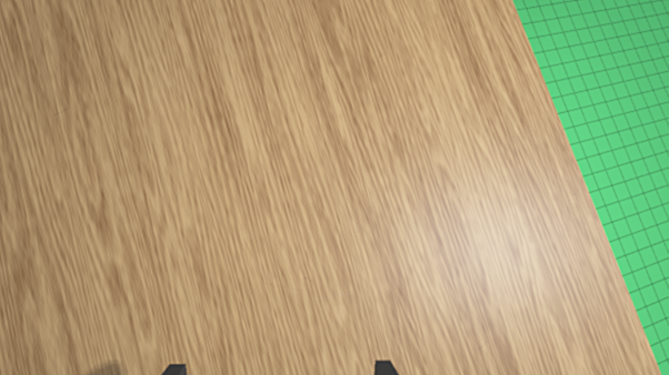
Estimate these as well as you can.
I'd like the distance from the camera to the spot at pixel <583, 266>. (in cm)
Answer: 30.8
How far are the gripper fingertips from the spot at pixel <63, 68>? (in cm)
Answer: 26.0
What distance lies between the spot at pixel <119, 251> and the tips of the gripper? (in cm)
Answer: 16.1
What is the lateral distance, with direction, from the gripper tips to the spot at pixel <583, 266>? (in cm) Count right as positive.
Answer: 24.4
